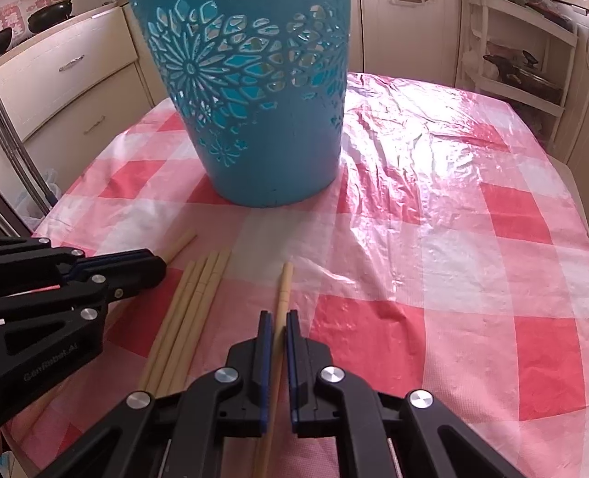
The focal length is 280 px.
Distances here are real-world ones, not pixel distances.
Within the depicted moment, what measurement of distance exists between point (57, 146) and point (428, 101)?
1257 millimetres

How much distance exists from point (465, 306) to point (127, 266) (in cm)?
17.6

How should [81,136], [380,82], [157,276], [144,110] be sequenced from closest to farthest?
[157,276] → [380,82] → [81,136] → [144,110]

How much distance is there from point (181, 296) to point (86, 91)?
4.267 ft

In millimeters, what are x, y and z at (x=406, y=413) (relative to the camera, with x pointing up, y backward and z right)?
(-47, -62, 31)

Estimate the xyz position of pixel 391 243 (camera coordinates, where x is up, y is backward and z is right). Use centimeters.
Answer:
(-0.2, -15.5, 5.6)

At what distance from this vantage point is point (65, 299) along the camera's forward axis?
83 millimetres

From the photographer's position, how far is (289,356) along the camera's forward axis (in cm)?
9.1

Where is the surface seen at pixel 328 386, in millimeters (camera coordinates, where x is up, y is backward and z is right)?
(-42, -73, 10)

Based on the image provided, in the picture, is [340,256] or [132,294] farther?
[340,256]

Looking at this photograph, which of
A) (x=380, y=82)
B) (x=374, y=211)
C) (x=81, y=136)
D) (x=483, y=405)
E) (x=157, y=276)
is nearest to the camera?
(x=483, y=405)

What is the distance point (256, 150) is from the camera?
5.82 inches

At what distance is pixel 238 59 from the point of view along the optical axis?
0.343 ft

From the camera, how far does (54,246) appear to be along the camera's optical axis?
0.184 meters

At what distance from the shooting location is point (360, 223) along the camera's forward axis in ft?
0.548

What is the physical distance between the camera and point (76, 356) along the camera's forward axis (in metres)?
0.074

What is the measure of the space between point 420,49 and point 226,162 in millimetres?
1046

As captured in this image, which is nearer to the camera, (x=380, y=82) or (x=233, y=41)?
(x=233, y=41)

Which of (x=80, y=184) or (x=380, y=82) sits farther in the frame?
(x=380, y=82)

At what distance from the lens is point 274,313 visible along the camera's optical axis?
134 mm

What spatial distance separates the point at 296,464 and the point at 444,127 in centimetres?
29.0

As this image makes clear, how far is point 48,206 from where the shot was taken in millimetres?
475

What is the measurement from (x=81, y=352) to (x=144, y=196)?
0.160 metres
